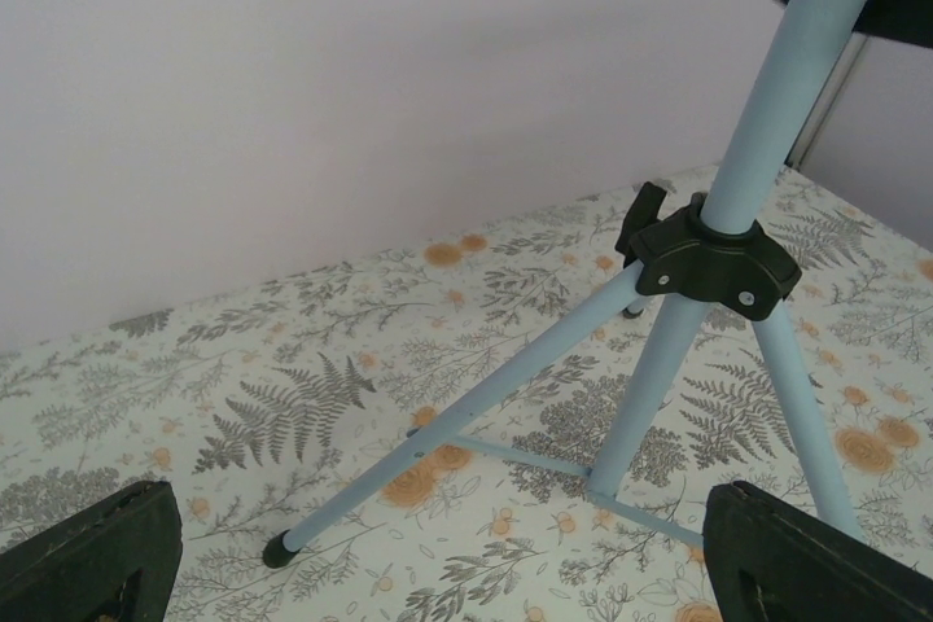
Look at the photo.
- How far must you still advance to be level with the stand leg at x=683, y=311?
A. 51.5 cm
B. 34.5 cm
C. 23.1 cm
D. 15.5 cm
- D
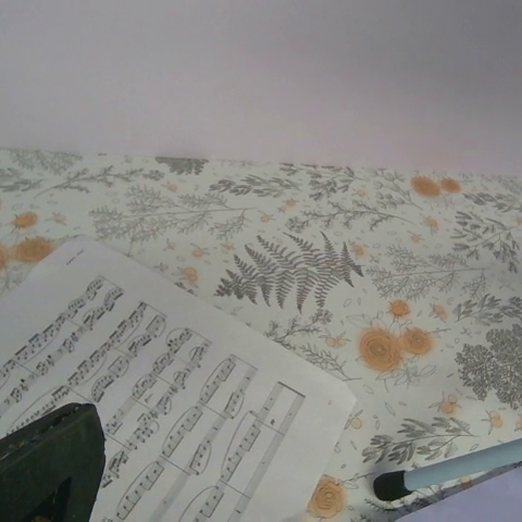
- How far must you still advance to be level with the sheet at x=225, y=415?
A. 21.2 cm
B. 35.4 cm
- A
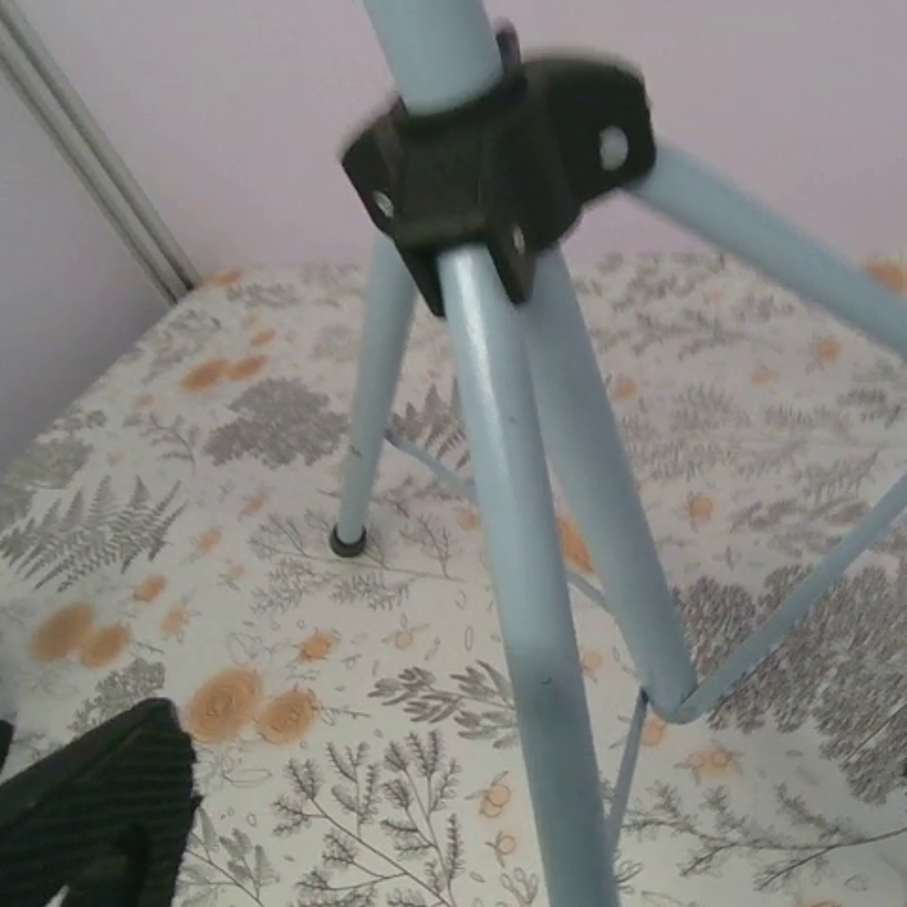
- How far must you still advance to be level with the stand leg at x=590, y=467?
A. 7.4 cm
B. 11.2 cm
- B
